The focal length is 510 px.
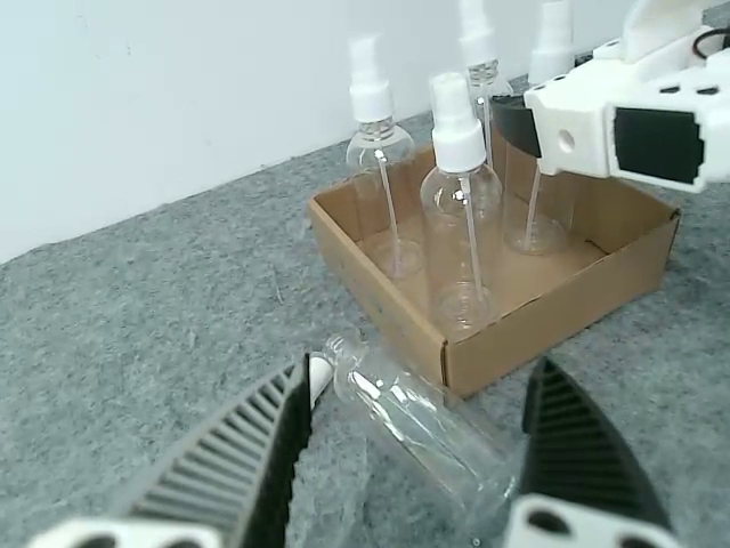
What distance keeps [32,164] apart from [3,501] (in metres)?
0.252

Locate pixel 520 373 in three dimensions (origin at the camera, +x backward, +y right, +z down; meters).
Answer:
(-0.268, 0.082, 0.051)

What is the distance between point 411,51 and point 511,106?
261mm

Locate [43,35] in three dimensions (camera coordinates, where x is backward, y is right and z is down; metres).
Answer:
(-0.356, -0.222, -0.166)

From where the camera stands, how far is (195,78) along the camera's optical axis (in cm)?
41.0

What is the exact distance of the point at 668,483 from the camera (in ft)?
0.707

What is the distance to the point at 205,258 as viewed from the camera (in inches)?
15.23

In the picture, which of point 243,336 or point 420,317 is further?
point 243,336

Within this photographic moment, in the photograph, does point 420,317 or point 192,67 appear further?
point 192,67

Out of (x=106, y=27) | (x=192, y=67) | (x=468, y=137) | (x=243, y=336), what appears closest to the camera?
(x=468, y=137)

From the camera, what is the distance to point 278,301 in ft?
1.114

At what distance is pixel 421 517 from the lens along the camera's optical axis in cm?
22.5

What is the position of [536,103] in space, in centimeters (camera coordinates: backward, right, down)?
(-22.2, 7.4, -7.4)

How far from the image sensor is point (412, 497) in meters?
0.232

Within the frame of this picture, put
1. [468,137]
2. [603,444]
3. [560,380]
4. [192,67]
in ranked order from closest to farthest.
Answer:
[603,444]
[560,380]
[468,137]
[192,67]

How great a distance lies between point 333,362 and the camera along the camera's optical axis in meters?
0.295

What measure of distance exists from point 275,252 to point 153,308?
92 millimetres

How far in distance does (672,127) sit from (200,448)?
17.8 centimetres

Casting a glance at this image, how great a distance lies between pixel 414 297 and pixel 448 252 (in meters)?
0.066

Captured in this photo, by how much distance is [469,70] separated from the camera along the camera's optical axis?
306mm

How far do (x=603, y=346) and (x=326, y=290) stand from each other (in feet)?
0.549

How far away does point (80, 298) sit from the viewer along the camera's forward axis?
375 mm

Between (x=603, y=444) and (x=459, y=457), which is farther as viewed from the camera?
(x=459, y=457)
